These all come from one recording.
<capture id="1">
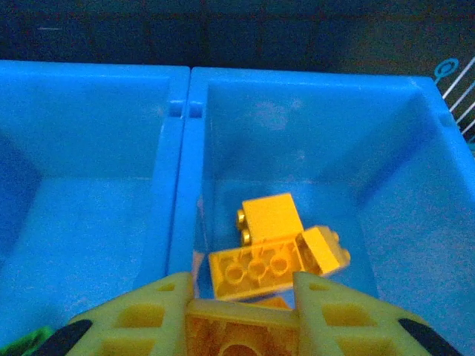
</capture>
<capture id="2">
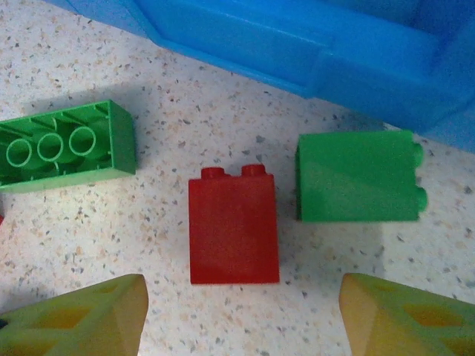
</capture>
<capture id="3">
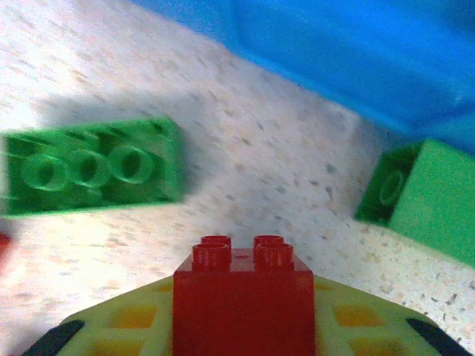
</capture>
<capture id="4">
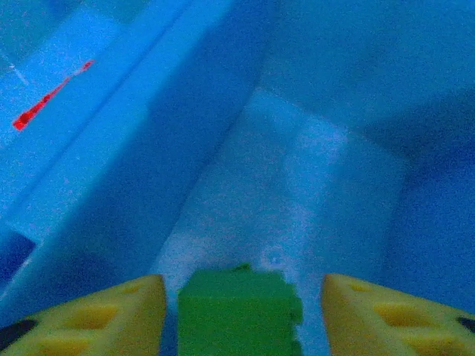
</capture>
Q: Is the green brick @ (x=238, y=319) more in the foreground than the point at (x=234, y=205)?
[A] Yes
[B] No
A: A
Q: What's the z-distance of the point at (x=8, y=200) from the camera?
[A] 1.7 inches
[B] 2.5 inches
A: B
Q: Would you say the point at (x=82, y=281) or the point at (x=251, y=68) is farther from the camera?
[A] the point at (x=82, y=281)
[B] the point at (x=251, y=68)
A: B
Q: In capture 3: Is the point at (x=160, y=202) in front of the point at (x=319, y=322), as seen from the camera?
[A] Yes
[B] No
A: B
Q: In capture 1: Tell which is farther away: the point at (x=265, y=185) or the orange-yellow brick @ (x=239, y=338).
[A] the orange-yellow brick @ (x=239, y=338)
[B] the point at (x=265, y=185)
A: B
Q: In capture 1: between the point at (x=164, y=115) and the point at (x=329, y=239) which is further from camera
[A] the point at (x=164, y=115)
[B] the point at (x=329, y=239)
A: B
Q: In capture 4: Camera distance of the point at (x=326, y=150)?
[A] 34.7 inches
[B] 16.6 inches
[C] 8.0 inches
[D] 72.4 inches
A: C
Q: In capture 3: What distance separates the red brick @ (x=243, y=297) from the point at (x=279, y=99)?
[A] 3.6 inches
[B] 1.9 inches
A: A
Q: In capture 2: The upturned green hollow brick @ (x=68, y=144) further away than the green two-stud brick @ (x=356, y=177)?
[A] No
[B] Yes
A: B
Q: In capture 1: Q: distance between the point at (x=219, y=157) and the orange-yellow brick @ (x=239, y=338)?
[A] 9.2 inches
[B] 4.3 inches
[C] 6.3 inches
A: C
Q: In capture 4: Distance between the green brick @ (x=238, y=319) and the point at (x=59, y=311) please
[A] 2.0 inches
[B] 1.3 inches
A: A
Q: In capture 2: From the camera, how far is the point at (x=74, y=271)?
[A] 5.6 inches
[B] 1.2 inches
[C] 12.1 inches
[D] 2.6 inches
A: A
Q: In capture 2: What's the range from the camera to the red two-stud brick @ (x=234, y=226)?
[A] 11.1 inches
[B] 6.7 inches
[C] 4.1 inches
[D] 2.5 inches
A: C
